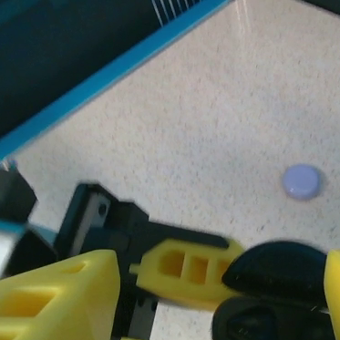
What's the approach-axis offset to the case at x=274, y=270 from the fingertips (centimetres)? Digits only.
3.1
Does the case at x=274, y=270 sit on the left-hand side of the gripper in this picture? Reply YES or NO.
NO
